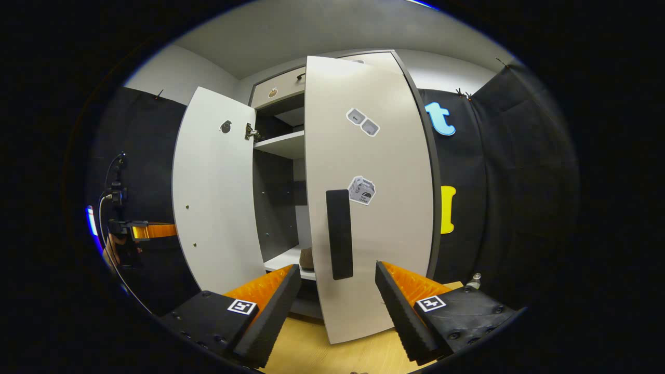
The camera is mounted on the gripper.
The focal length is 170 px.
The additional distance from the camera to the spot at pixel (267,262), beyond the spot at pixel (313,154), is 0.184 m.
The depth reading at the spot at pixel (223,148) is 0.351 m.
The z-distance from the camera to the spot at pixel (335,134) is 0.298 m.
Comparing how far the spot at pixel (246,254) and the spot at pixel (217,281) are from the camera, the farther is the spot at pixel (246,254).
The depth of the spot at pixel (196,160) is 0.272 m.
